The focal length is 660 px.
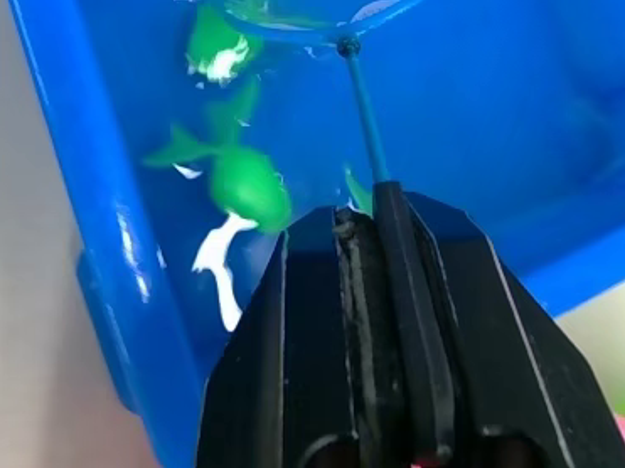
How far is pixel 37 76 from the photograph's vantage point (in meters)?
0.120

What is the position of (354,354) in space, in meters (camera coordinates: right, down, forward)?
(0.004, 0.011, 0.065)

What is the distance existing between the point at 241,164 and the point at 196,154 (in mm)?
13

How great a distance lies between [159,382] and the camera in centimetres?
12.3

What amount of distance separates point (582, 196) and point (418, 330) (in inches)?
7.38

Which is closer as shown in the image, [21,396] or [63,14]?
[63,14]

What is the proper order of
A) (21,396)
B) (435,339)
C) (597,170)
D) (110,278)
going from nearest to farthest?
(435,339), (110,278), (21,396), (597,170)

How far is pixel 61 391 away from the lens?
17.6cm

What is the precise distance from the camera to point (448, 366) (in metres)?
0.063

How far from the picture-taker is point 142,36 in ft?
0.592

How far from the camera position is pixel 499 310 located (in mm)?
66

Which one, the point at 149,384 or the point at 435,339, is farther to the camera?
the point at 149,384

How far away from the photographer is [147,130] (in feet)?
0.590

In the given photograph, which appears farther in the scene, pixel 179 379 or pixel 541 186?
pixel 541 186

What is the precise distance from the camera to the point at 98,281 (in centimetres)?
12.0

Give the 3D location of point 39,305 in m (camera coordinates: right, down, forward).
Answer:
(-0.071, 0.018, 0.175)

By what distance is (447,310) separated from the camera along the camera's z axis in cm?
6.6

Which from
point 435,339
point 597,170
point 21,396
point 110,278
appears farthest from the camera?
point 597,170

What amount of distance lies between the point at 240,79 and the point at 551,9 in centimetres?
12.9

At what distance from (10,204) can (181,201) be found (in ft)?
0.142

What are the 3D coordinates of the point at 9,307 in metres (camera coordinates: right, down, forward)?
(-0.078, 0.018, 0.173)

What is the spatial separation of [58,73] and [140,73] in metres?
0.062

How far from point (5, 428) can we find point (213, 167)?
0.084 meters
